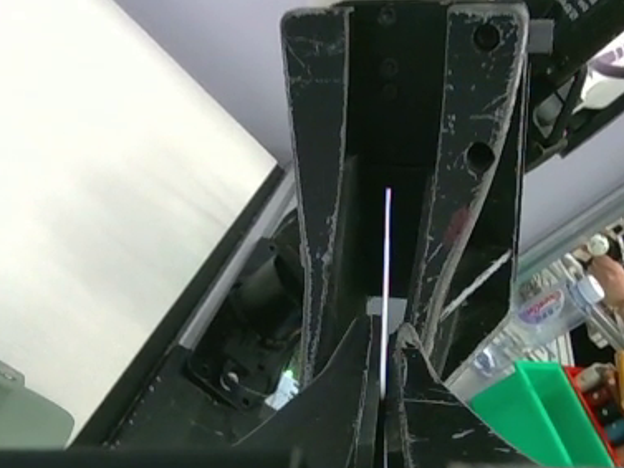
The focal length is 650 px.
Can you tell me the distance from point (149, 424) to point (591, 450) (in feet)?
1.71

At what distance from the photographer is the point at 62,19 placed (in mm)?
646

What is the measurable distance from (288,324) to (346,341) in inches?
16.13

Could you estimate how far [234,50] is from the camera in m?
0.79

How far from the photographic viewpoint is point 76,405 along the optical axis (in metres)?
0.41

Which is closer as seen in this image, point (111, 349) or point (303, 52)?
point (303, 52)

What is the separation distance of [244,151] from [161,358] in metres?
0.32

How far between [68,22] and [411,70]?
54.7 centimetres

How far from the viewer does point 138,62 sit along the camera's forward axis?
2.278ft

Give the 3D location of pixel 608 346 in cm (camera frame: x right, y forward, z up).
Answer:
(60.7, 126.2, -23.1)

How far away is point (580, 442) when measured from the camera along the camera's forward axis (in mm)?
717

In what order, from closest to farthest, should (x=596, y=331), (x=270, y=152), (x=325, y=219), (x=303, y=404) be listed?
(x=303, y=404) < (x=325, y=219) < (x=270, y=152) < (x=596, y=331)

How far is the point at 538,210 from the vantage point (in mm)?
791

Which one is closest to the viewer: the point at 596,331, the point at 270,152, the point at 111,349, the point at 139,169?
the point at 111,349

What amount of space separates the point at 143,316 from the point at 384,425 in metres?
0.43

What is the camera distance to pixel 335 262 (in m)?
0.18

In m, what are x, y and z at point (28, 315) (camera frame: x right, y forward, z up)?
(-0.179, 0.428, -0.052)

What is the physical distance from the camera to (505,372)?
0.78 meters

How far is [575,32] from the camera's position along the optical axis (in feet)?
0.80

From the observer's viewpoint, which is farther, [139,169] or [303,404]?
[139,169]

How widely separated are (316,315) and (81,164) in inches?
16.63

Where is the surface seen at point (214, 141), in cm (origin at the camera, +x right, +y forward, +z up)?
(-10.2, 70.6, 9.8)

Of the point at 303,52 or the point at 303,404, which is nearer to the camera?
the point at 303,404
